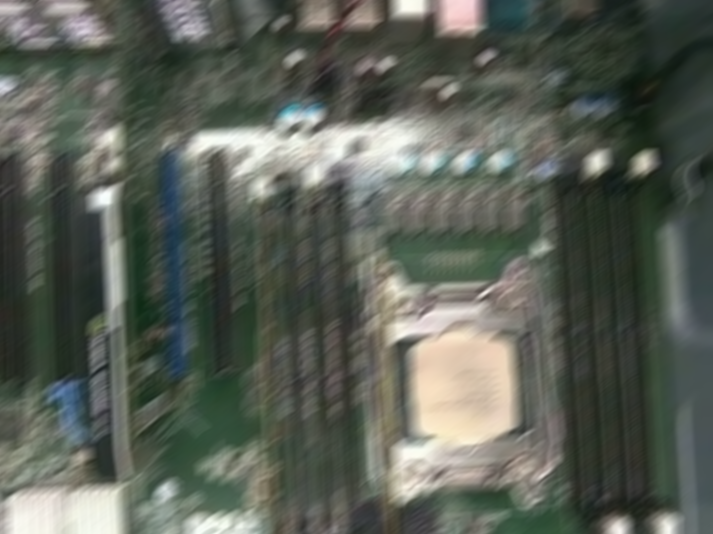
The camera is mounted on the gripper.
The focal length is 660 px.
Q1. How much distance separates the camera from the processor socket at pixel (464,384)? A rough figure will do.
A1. about 0.26 metres

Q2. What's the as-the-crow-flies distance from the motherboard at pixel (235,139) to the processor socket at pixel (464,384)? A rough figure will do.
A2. about 0.14 metres

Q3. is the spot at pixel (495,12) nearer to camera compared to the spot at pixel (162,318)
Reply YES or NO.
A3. NO

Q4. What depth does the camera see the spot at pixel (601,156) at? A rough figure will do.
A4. about 0.26 metres

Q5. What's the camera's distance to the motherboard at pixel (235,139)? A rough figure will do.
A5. about 0.27 metres

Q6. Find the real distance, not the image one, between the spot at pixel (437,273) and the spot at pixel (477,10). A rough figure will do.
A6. about 0.10 metres

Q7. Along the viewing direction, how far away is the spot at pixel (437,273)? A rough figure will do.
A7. about 0.27 metres

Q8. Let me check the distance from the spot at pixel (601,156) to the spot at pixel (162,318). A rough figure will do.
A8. about 0.18 metres

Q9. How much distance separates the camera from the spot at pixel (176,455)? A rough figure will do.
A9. about 0.26 metres

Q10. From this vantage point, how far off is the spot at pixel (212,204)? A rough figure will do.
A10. about 0.27 metres

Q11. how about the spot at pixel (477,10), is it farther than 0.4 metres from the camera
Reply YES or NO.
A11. NO

